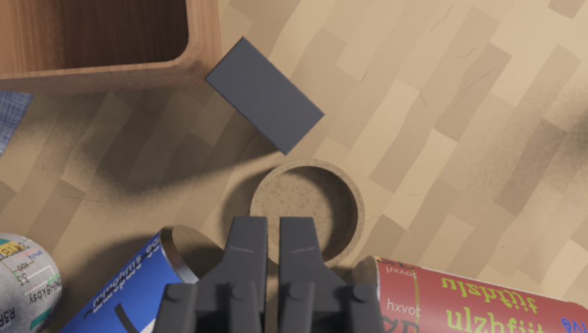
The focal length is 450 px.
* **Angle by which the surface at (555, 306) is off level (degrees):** 76
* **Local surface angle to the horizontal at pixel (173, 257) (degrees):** 56
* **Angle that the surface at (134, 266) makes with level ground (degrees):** 63
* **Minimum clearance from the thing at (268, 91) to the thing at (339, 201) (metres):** 0.006
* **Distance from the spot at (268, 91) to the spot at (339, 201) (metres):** 0.100
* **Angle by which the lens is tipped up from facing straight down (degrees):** 5
